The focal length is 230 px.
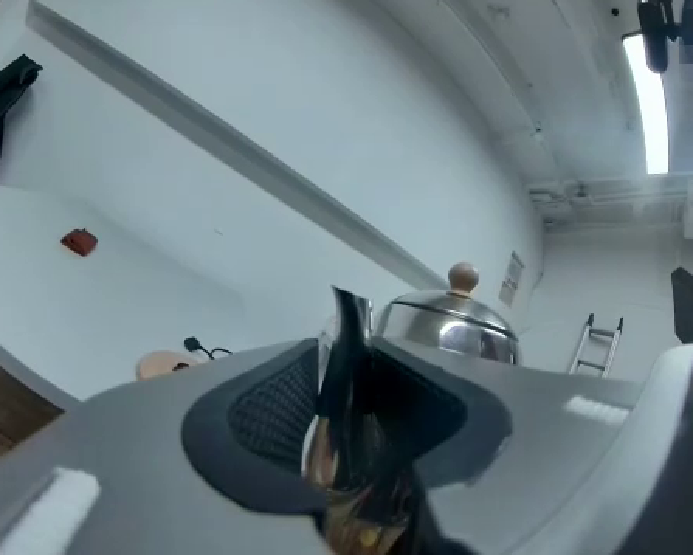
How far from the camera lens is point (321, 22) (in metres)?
0.95

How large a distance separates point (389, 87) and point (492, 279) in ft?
6.42

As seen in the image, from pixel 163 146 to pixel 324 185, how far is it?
0.93 m

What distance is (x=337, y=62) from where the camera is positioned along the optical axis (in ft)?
3.51

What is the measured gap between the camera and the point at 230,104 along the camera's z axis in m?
0.90

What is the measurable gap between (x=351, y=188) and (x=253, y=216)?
22.99 inches

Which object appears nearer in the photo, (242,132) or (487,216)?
(242,132)

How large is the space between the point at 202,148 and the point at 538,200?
11.431 feet

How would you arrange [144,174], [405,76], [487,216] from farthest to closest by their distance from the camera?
[487,216] > [405,76] > [144,174]

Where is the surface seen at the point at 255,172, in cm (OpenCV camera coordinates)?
(-52.0, -57.1, 116.9)

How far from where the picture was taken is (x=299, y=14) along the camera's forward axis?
34.75 inches

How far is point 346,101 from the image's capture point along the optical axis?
1.16 m

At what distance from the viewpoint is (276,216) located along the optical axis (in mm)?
1277

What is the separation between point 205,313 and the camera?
2.426ft

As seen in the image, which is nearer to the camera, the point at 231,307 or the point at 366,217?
the point at 231,307

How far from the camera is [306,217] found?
1.35 m

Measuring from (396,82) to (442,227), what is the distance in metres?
1.13

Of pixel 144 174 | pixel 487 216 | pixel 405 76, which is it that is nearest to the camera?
pixel 144 174

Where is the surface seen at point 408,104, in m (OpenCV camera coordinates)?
(0.451, -1.216, 1.344)

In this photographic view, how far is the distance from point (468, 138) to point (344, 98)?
122.6 centimetres

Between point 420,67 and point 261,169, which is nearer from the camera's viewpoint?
point 261,169

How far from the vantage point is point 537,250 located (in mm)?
2556

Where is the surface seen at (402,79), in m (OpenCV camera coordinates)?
(0.411, -1.408, 1.283)
